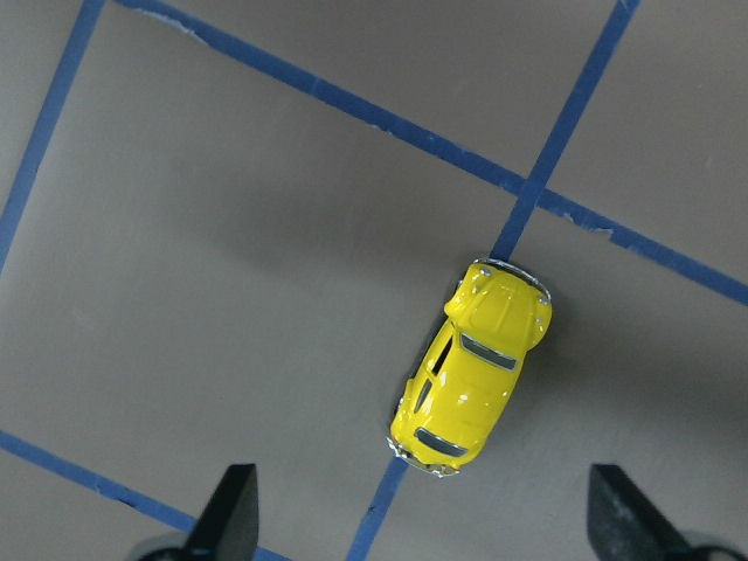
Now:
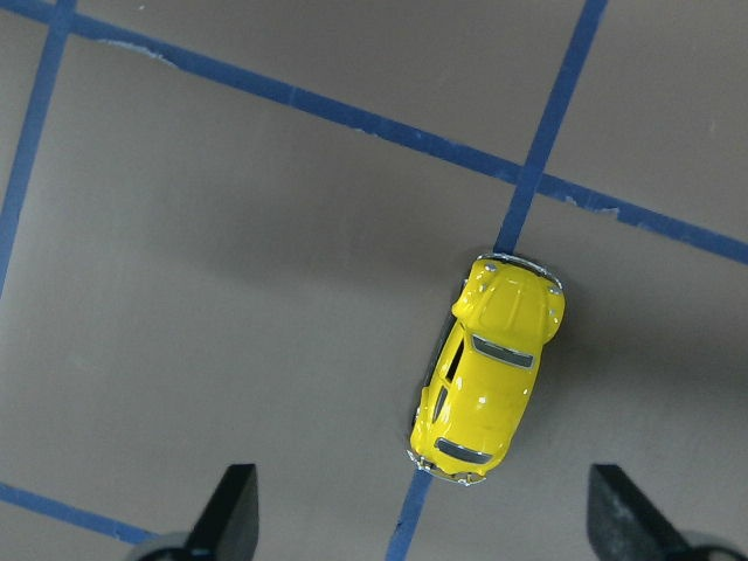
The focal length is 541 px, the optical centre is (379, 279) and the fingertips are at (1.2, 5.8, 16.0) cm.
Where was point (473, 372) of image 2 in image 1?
[458, 369]
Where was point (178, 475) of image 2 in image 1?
[163, 437]
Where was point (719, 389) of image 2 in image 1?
[690, 413]
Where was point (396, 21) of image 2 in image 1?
[422, 26]
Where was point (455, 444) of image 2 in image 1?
[433, 435]
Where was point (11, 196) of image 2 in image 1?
[31, 150]
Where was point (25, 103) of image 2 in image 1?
[56, 61]
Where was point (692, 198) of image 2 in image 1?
[683, 228]
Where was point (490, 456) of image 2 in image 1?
[465, 450]
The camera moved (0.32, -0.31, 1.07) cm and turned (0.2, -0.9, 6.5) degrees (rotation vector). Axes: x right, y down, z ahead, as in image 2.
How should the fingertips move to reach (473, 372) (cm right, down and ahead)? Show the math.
Same point in image 1: (458, 369)
Lens distortion: small
Corrected for the turn = (458, 369) rotated by (-0.2, 0.9, -6.5) degrees = (477, 361)
Disparity in y = 361 - 372 = -11 px
Pixels from centre = 361 - 279 = 82 px
Depth = (focal length * move down - pixels from centre * move ahead) / disparity = (541 * (-0.31) - 82 * 1.07) / (-11) = (-167.71 - 87.74) / (-11) = -255.45 / (-11) = 23.2 cm
Right of the camera = (x - centre x) * depth / focal length = (473 - 379) * 23.2 / 541 = 4.0 cm
Down from the camera = (y - centre y) * depth / focal length = (372 - 279) * 23.2 / 541 = 4.0 cm
Offset = (right, down, depth) - fingertips = (4.0, 4.0, 23.2) - (1.2, 5.8, 16.0) = (2.8, -1.8, 7.2) cm
Between the fingers? no
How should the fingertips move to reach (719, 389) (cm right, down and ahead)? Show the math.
Same point in image 1: (690, 413)
Lens distortion: small
Corrected for the turn = (690, 413) rotated by (-0.2, 0.9, -6.5) degrees = (715, 379)
Disparity in y = 379 - 389 = -10 px
Pixels from centre = 379 - 279 = 100 px
Depth = (focal length * move down - pixels from centre * move ahead) / disparity = (541 * (-0.31) - 100 * 1.07) / (-10) = (-167.71 - 107) / (-10) = -274.71 / (-10) = 27.5 cm
Right of the camera = (x - centre x) * depth / focal length = (719 - 379) * 27.5 / 541 = 17.3 cm
Down from the camera = (y - centre y) * depth / focal length = (389 - 279) * 27.5 / 541 = 5.6 cm
Offset = (right, down, depth) - fingertips = (17.3, 5.6, 27.5) - (1.2, 5.8, 16.0) = (16.1, -0.2, 11.5) cm
Between the fingers? no
